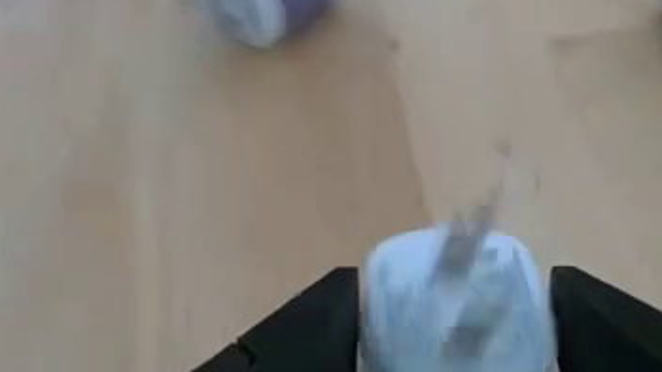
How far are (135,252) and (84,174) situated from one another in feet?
0.10

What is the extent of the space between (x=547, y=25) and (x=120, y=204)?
0.13 meters

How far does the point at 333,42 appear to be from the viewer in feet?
0.62

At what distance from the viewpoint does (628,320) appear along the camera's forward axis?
0.08m

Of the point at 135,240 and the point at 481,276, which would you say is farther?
the point at 135,240

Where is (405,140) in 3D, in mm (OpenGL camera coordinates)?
(20, 12, -163)

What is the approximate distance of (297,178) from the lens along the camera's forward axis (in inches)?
6.29

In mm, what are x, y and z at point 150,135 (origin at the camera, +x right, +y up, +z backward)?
(-49, 14, -176)

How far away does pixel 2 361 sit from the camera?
0.458 feet

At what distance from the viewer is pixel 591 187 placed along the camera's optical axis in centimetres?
14.6

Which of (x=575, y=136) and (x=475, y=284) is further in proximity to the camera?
(x=575, y=136)

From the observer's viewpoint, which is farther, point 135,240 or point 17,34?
point 17,34

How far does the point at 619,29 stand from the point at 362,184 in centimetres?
9.5

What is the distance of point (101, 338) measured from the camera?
0.14 m

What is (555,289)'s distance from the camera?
10.1cm

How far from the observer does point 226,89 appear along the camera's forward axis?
0.601 feet

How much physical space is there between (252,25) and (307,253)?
0.244ft

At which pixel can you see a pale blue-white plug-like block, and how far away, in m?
[454,331], 0.093 m
